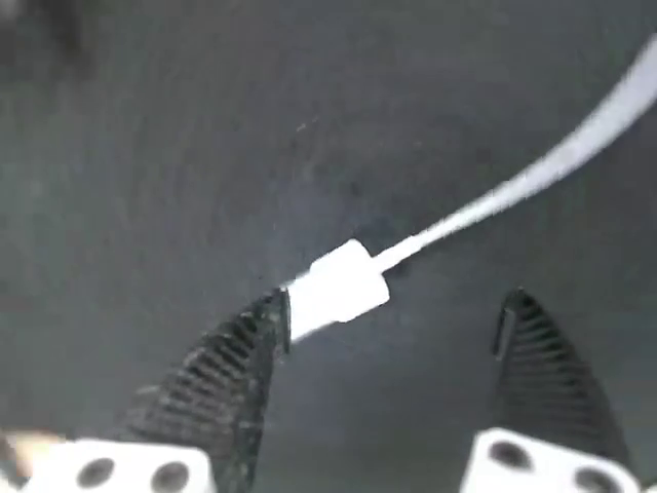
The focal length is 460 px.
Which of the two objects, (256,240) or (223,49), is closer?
(223,49)

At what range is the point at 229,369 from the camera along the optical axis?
0.102 m

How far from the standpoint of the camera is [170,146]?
5.53 inches

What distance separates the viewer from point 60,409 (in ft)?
0.600

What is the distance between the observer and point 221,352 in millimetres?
106

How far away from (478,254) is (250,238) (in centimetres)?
7.6

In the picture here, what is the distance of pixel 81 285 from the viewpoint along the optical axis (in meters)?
0.161

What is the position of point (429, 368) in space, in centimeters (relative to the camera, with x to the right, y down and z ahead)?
(4.0, 4.8, 17.5)

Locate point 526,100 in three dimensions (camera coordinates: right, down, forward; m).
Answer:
(0.058, -0.041, 0.134)

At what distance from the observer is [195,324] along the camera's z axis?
0.170 meters

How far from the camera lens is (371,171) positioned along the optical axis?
0.472ft

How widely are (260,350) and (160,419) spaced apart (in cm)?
2.8

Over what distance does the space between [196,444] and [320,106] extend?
95 millimetres

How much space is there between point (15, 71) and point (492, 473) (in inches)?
6.03

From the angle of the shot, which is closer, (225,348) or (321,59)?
(225,348)

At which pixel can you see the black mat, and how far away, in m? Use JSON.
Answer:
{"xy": [153, 124], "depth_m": 0.138}

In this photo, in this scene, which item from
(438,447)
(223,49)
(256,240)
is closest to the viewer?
(223,49)

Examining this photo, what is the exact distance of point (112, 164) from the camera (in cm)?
14.3
